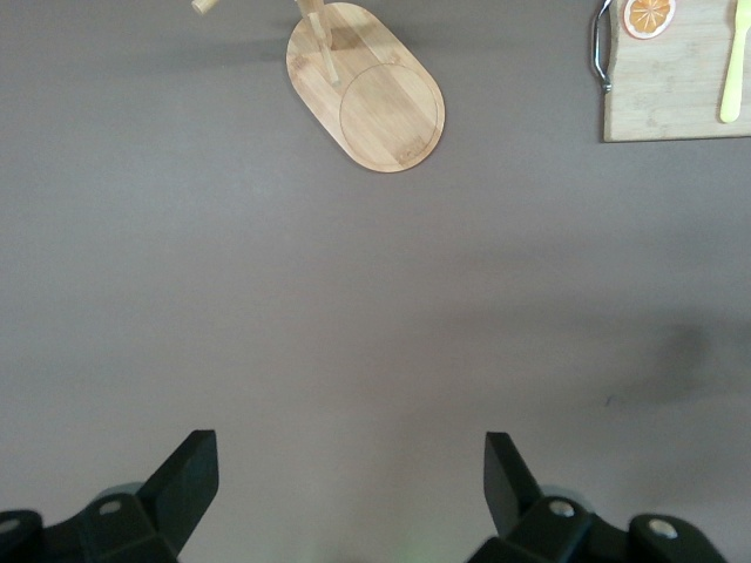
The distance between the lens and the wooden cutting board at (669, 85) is 549 millimeters.
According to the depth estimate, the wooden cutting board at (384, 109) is 554 millimeters from the camera.
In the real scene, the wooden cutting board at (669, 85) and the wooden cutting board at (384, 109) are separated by 349 millimeters, point to point.
